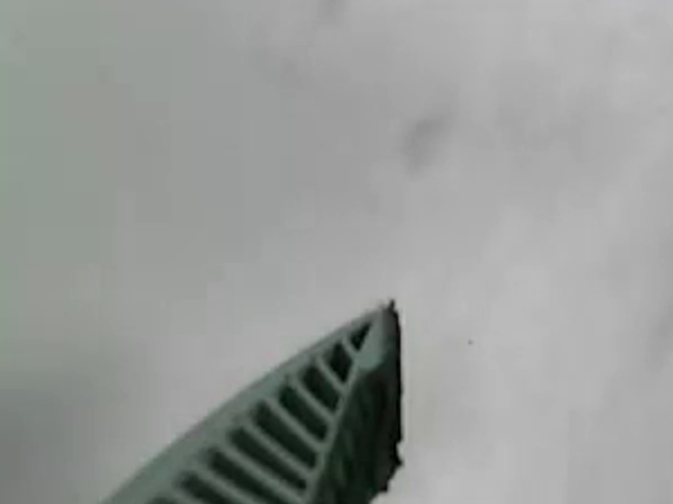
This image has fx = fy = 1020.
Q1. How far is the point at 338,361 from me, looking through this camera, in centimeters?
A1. Roughly 12.0 centimeters.

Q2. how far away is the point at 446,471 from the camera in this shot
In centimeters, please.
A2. Roughly 16.5 centimeters.

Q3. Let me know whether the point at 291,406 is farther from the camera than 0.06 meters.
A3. Yes.

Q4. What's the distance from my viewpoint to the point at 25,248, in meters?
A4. Roughly 0.169 meters.

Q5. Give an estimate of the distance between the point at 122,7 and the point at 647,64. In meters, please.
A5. Roughly 0.085 meters.

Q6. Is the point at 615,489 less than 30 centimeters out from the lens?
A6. Yes.

